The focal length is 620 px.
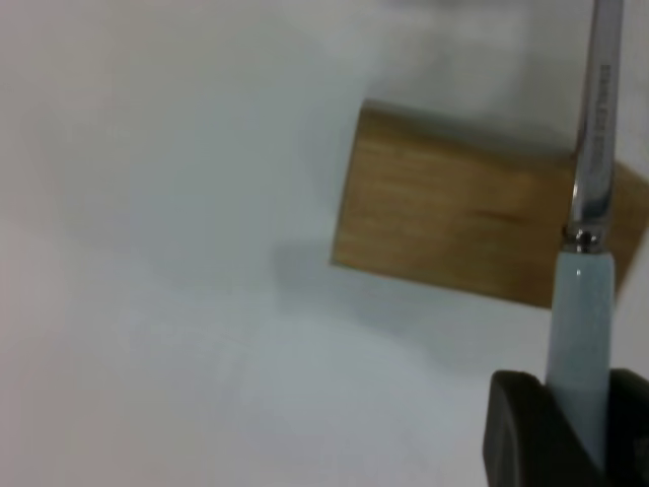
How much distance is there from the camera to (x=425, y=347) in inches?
7.45

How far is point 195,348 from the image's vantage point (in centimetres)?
19.6

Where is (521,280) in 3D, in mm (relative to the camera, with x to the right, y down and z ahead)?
(49, 8, 149)

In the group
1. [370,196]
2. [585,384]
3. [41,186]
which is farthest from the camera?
[41,186]

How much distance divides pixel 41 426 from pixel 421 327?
0.440ft

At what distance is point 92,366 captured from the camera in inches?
7.95

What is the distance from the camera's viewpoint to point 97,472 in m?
0.219

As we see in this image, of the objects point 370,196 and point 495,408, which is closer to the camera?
point 495,408

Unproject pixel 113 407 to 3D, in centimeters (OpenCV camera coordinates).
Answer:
(-6.9, 5.3, 20.8)

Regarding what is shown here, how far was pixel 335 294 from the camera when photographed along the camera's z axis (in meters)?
0.185

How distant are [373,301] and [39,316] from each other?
105mm

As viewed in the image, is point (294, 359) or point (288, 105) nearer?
point (288, 105)

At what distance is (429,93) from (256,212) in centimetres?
5.8

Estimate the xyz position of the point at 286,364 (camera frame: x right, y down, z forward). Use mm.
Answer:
(-10, 37, 196)

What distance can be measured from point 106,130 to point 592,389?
13.5cm

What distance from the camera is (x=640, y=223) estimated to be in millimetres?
144

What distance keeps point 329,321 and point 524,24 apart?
9.7 centimetres

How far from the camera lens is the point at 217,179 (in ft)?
0.568

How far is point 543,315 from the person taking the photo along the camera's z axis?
183mm

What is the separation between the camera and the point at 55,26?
16.0 centimetres

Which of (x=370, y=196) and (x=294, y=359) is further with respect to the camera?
(x=294, y=359)

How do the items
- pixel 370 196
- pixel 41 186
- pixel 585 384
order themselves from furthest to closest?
pixel 41 186, pixel 370 196, pixel 585 384

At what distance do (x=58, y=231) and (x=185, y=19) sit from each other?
0.074 meters
